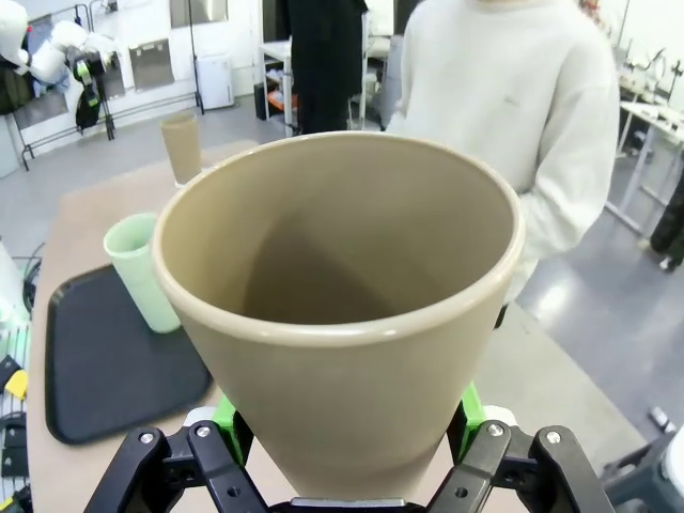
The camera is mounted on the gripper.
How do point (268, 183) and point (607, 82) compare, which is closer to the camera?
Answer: point (268, 183)
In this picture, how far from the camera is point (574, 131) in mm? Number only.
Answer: 437
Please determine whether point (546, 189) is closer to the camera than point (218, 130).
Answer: Yes.
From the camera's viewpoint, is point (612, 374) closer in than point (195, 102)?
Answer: Yes.
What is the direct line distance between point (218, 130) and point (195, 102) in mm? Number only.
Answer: 837
